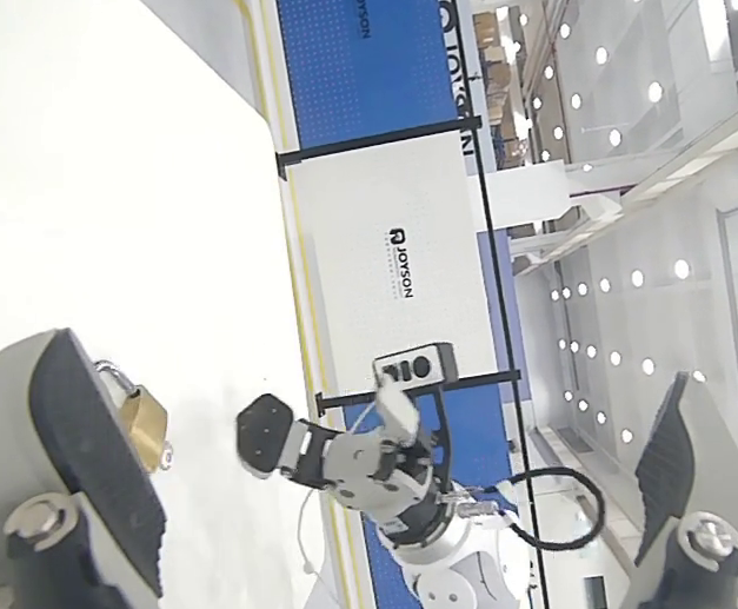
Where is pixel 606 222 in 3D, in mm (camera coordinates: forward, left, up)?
(5821, -2488, 865)

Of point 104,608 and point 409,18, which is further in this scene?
point 409,18

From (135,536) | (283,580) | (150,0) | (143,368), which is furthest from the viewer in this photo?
(150,0)

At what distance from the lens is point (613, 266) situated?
653.7 centimetres

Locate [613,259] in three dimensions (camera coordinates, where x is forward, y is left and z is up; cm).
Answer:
(651.5, -288.3, 53.1)

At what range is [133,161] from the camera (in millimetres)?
393

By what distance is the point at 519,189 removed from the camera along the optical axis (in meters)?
5.271

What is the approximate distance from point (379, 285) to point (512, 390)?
0.983m

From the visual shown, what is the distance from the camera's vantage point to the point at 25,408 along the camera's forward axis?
0.293ft

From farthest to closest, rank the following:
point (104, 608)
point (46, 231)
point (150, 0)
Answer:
point (150, 0), point (46, 231), point (104, 608)

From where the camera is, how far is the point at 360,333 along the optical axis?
316.2 centimetres

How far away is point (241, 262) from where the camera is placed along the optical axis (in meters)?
0.573

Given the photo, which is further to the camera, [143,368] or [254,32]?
[254,32]

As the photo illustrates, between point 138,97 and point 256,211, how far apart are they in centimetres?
23.4

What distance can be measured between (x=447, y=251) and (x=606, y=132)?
3929 mm

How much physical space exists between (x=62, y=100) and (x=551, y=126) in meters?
6.798

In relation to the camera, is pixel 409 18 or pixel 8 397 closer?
pixel 8 397

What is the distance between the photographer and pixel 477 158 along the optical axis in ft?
10.209

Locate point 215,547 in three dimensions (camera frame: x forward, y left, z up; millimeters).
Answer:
(430, 120, -190)

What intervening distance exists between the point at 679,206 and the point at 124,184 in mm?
6009

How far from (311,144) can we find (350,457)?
3.004 m

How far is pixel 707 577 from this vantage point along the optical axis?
6.6cm

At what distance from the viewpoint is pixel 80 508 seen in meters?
0.084
